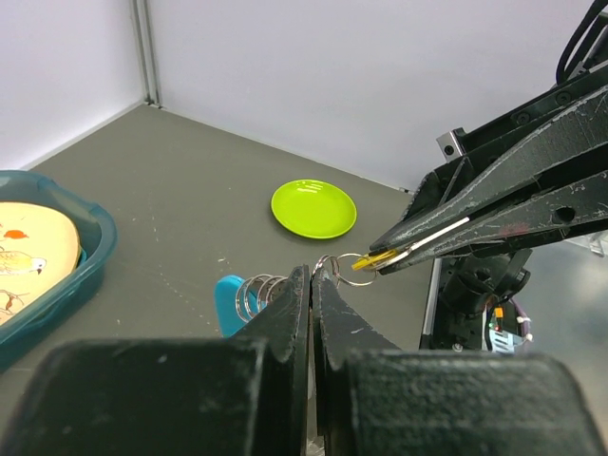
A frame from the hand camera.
In camera coordinates, point (142, 217) has a depth of twenty-four inches.
Point (568, 356) appears at a camera distance of twenty-one inches.
For point (147, 98) versus point (77, 240), closer to the camera is point (77, 240).
Looking through the camera, point (45, 256) is about nineteen inches away.
Looking at point (421, 272) and point (193, 310), the one further back is point (421, 272).
The segment joining point (142, 217) and point (568, 356) has a length of twenty-seven inches.
